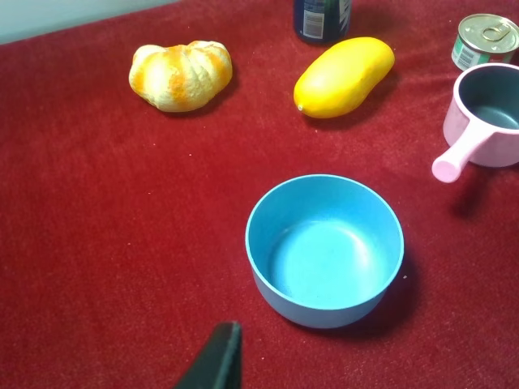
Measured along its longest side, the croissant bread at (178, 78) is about 4.1 in.
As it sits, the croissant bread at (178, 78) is 1.9 in tall.
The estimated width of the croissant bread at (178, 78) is 2.6 in.
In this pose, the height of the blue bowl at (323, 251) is 2.2 in.
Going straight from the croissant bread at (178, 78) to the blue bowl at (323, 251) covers 8.5 in.
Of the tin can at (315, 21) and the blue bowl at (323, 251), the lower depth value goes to the blue bowl.
